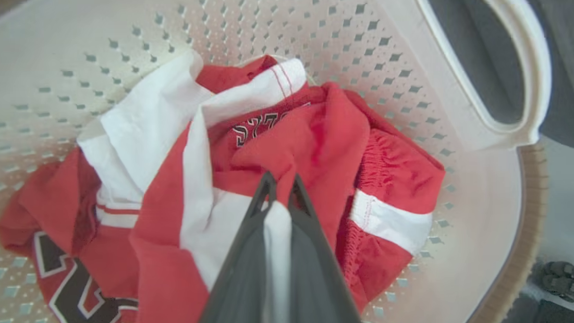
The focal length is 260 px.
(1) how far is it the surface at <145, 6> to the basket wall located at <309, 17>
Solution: They're about 4.3 inches apart.
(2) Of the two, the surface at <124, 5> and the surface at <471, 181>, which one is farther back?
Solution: My answer is the surface at <471, 181>.
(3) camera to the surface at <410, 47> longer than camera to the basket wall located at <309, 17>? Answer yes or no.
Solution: no
